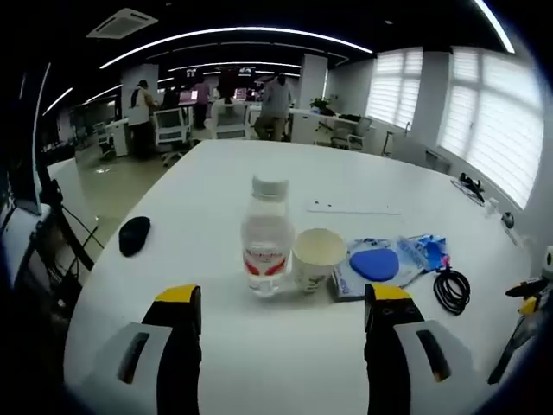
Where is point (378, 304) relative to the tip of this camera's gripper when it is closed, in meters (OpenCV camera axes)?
(0.053, 0.001, -0.048)

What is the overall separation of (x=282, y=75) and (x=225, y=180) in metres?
2.421

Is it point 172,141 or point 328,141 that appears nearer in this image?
point 172,141

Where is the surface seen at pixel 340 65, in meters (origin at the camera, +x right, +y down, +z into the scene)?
(2.057, -4.985, 4.807)

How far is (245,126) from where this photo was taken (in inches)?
87.89

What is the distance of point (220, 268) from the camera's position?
273mm

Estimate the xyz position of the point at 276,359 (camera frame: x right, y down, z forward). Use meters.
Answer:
(-0.008, 0.186, 0.164)

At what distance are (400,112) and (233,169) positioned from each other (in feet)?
12.038

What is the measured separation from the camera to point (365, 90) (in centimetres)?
374.6

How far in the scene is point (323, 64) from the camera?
14.788 feet

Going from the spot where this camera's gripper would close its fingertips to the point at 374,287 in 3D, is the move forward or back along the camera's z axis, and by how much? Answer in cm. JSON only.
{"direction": "back", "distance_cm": 3.1}

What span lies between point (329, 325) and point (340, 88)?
21.794 ft

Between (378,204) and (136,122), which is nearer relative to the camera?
(378,204)

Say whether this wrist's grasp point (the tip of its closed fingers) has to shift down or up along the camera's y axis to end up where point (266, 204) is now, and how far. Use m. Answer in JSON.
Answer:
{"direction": "up", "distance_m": 0.052}

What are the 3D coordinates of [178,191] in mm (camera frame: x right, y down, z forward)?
(-288, -40, 446)

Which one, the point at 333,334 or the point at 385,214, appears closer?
the point at 333,334

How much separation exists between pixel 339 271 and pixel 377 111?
4.470 metres

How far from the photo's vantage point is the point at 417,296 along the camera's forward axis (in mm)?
237

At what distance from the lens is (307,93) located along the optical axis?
4.994 meters

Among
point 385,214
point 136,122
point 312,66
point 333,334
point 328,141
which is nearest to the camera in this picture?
point 333,334

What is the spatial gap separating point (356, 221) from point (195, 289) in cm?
39.4

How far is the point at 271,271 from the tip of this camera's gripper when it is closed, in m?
0.076

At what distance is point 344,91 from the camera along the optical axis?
15.844 ft

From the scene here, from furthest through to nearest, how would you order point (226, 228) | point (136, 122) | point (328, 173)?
point (136, 122) → point (328, 173) → point (226, 228)

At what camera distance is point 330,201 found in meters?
0.479

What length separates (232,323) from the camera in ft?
0.652

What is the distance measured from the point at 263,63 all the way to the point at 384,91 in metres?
3.742
